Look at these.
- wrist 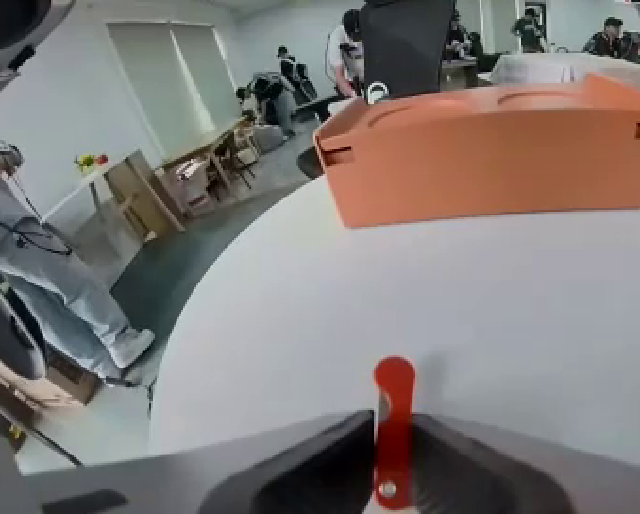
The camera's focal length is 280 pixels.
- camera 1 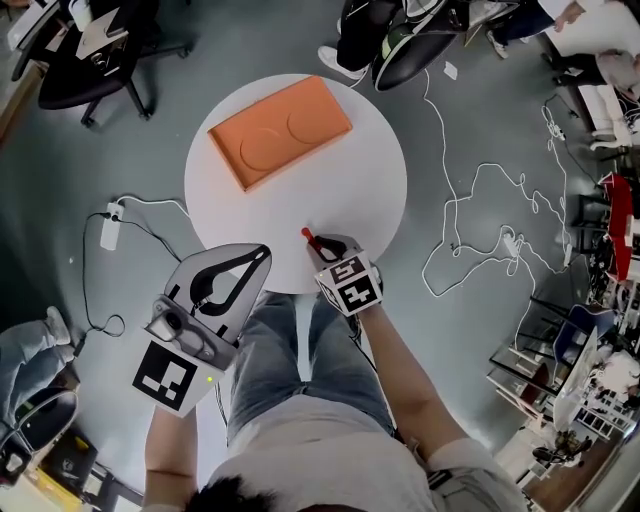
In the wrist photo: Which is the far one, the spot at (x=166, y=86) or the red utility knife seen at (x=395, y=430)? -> spot at (x=166, y=86)
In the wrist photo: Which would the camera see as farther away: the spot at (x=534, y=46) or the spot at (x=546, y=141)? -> spot at (x=534, y=46)
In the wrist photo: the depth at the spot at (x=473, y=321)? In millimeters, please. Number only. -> 134
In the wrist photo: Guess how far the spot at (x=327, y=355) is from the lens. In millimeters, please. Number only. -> 158
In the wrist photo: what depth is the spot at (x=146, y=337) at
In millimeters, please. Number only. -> 1507
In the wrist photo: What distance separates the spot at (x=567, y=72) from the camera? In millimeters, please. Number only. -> 683
